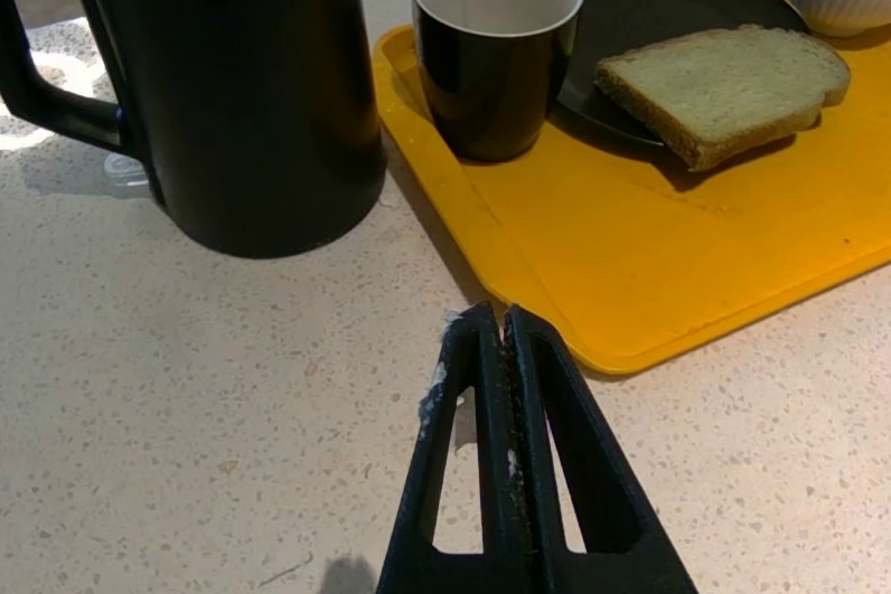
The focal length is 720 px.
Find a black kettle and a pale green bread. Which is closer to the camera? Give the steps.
Black kettle: pixel (242, 94), depth ≈ 32.5 cm
Pale green bread: pixel (722, 86), depth ≈ 44.4 cm
Compare the depths: 32.5 < 44.4
Closer to the camera: black kettle
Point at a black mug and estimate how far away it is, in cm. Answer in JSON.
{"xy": [496, 49], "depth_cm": 37.2}
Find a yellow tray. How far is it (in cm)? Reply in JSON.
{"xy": [835, 231], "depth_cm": 42.7}
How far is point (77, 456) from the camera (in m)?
0.349
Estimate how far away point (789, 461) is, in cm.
35.0
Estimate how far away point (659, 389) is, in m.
0.369
